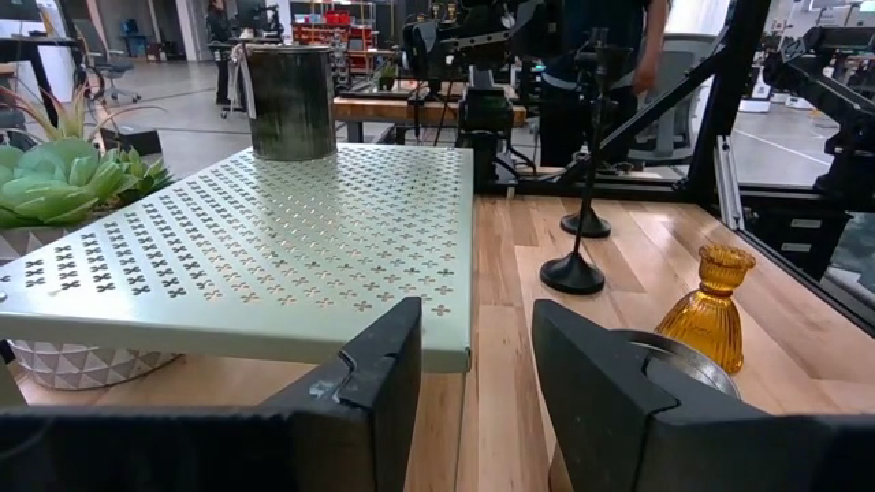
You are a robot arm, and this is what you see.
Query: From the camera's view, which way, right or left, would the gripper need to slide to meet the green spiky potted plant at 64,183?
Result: left
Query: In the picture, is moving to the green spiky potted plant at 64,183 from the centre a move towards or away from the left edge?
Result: towards
